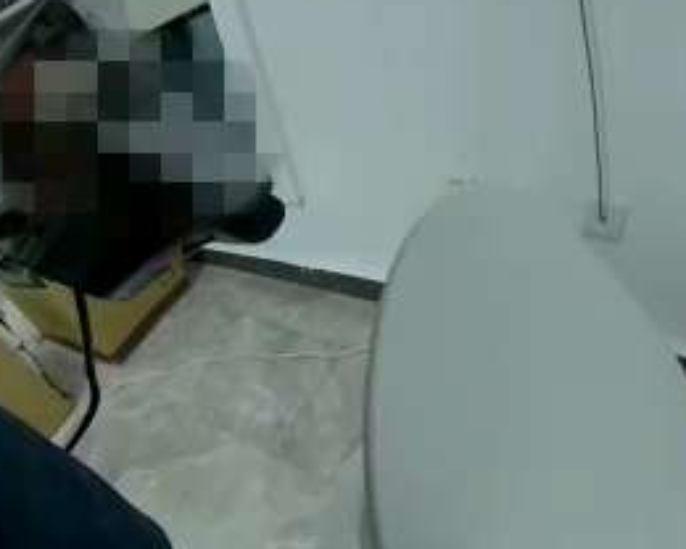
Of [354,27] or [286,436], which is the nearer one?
[354,27]

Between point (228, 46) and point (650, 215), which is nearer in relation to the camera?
point (650, 215)

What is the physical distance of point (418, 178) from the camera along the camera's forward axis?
3.409 feet

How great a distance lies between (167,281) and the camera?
168.7cm

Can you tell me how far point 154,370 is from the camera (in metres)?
1.41

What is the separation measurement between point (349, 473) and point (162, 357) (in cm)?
123.9

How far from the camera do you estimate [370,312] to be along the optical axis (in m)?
1.35

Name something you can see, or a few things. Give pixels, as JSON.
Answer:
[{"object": "lid", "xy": [531, 423]}]

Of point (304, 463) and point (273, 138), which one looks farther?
point (273, 138)

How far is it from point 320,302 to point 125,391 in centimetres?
78.7

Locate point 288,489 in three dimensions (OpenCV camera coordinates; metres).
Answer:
(-0.151, 0.522, 0.900)

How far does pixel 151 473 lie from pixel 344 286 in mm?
871

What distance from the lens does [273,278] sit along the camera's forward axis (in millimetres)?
1665

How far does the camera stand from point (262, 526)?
83.8 centimetres

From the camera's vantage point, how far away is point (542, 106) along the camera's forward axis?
29.53 inches

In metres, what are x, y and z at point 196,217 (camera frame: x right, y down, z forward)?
(-0.058, -0.024, 0.164)

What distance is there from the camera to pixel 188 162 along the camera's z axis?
150 mm

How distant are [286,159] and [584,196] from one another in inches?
33.87
